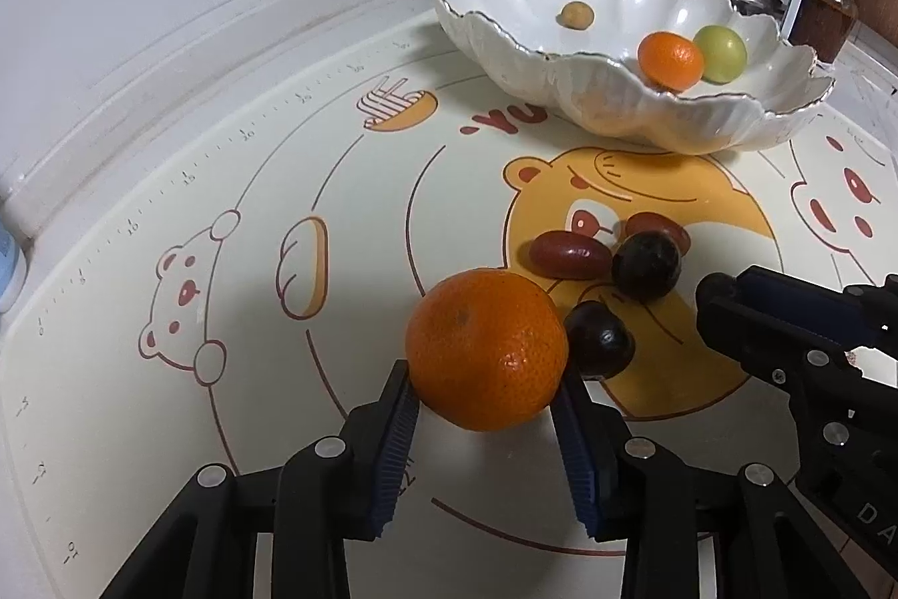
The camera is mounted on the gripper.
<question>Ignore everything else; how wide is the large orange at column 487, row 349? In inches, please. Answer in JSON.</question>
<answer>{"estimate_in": 1.6}</answer>
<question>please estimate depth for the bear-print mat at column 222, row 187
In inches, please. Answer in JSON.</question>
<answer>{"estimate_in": 7.9}</answer>
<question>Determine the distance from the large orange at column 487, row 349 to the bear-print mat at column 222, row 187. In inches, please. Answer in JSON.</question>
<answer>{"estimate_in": 7.7}</answer>
